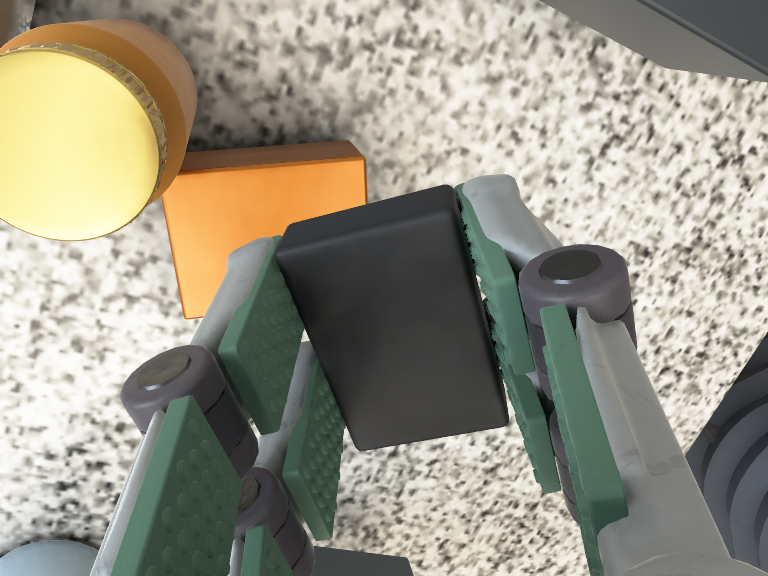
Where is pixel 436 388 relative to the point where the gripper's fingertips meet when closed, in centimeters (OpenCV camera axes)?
(0.9, 1.2, 0.9)

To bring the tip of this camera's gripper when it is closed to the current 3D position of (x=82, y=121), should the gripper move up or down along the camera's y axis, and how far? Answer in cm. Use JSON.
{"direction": "up", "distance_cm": 5.5}

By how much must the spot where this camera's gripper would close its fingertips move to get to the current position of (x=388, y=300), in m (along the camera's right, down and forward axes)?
(-0.002, -0.009, -0.002)

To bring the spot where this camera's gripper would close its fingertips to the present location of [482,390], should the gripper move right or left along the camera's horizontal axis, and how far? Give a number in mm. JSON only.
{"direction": "right", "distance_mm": 20}

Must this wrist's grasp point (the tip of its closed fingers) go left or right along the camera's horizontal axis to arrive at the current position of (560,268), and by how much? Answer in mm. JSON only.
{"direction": "right", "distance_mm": 23}

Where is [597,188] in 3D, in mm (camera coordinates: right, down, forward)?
(123, -57, 354)

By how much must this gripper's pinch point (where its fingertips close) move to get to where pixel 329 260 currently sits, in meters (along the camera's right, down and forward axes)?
(-0.015, -0.018, -0.006)

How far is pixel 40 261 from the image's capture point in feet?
0.979

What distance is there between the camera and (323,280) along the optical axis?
0.132 m

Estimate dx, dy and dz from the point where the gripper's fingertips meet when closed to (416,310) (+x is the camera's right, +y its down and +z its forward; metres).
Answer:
(0.004, -0.007, -0.001)

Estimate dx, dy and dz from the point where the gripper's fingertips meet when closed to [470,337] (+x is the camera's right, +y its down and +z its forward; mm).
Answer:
(16, -1, 1)

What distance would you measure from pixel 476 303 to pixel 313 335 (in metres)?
0.037

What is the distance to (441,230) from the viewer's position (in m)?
0.125

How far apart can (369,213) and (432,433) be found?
0.058m

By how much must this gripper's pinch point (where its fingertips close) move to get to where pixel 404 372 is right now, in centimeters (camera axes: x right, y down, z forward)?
(0.2, 0.8, 0.8)

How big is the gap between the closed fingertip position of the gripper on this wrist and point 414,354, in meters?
0.007

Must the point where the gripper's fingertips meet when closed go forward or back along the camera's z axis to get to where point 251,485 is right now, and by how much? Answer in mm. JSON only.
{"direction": "back", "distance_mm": 21}

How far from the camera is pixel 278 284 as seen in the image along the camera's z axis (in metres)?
0.131

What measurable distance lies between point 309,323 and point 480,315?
3.8cm

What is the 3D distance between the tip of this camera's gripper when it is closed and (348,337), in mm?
12
